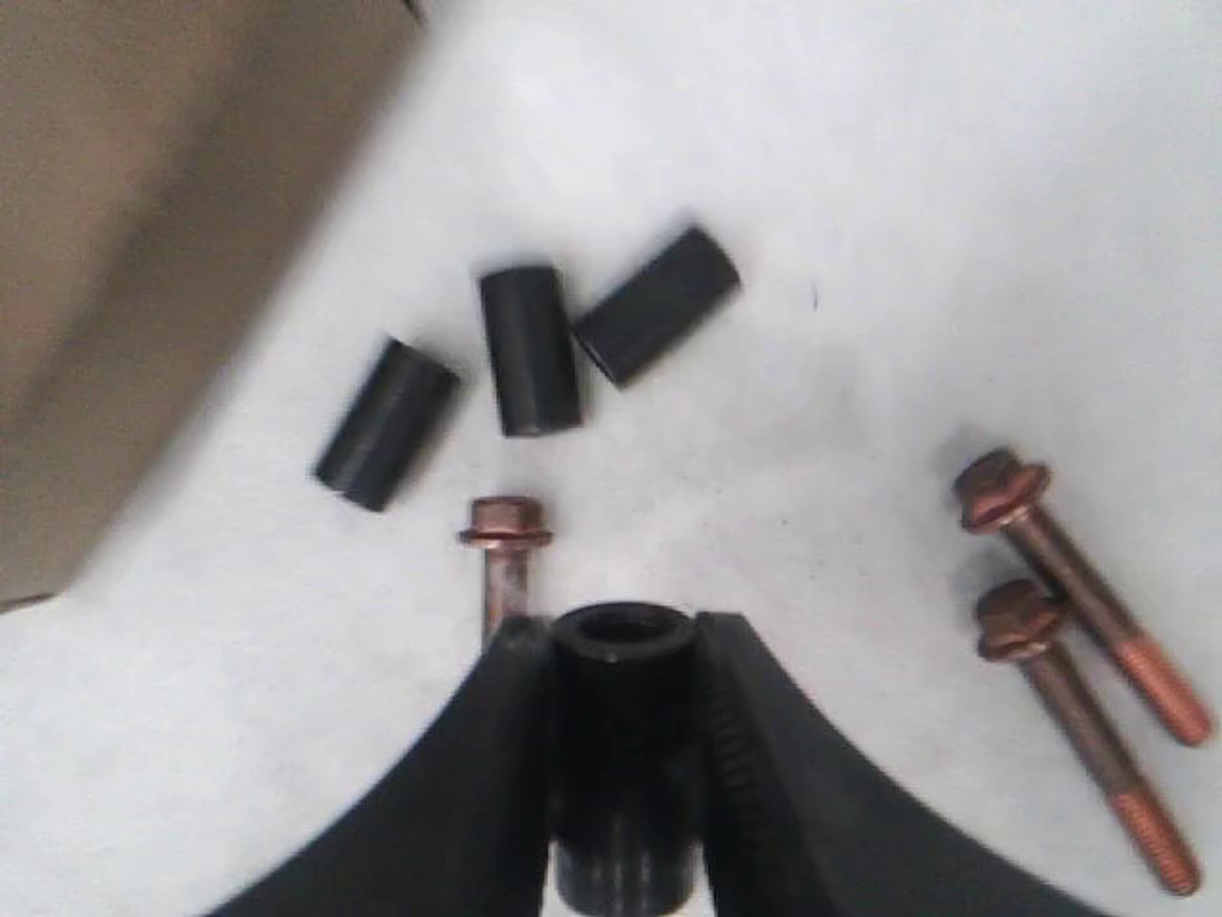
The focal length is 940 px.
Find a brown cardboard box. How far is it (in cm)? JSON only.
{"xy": [226, 96], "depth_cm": 15.1}
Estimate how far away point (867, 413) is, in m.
0.21
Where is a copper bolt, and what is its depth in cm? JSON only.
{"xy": [1020, 621], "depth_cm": 19.9}
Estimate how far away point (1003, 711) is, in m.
0.21
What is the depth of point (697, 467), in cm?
20.8
